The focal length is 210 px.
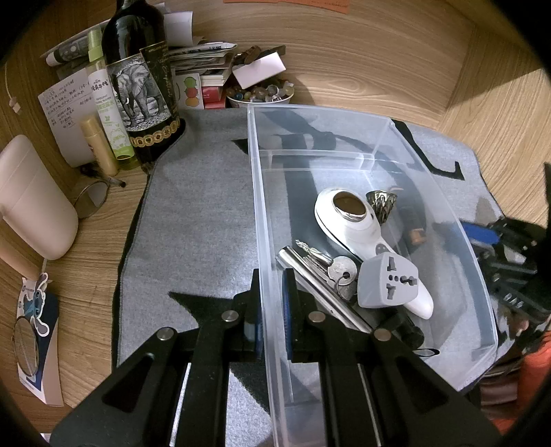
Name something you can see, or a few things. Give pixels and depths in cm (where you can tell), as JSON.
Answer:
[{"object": "grey mat", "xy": [199, 206], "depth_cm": 20.3}, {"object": "small battery", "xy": [417, 234], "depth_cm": 17.6}, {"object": "grey plug adapter", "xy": [389, 279], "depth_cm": 12.1}, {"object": "silver cup", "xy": [380, 201], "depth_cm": 19.2}, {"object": "white case", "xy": [31, 199]}, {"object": "dark wine bottle", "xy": [137, 79], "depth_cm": 13.3}]

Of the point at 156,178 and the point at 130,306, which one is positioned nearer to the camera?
the point at 130,306

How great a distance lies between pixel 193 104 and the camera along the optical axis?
0.244 m

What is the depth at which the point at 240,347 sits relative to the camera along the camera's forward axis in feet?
0.214

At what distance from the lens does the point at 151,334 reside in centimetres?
13.2

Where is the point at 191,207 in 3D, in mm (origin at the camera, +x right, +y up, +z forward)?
(-85, 15, 201)

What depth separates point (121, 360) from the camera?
114 millimetres

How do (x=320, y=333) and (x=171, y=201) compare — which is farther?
(x=171, y=201)

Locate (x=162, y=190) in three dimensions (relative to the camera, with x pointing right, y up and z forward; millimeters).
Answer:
(-125, 36, 208)

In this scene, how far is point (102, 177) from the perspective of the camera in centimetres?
23.5

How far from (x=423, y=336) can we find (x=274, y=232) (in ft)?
0.536

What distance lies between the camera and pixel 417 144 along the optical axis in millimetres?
316

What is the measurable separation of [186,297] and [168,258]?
0.135ft

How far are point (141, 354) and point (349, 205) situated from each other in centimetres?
16.8

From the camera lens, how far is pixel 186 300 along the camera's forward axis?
0.151m

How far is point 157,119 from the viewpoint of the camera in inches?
7.16

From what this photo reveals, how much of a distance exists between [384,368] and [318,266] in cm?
11.7

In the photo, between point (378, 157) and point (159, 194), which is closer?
point (159, 194)
